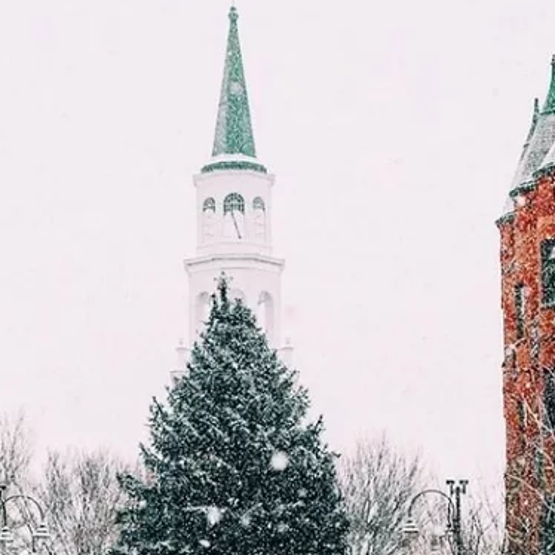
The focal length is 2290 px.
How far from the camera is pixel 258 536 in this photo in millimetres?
57726

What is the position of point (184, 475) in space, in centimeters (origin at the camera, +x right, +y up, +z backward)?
(-237, -506, -5836)

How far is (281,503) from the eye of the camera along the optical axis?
58.0m

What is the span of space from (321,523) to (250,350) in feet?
16.4

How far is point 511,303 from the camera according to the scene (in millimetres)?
73570

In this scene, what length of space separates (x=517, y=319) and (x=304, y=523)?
15863mm

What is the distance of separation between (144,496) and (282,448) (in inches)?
148

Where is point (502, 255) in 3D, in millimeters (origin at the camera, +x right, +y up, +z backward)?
(7421, 711, -75686)

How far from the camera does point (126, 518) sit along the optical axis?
58.7 metres

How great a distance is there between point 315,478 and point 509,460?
14.0 meters

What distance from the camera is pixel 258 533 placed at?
5773cm

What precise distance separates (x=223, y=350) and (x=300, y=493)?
4.34m

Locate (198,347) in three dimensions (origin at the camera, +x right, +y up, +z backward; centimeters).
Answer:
(-211, -187, -6070)

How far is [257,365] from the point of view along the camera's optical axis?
60.1 metres

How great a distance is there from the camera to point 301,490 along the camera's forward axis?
58.5 meters

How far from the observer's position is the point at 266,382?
5996 centimetres

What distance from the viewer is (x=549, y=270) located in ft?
211
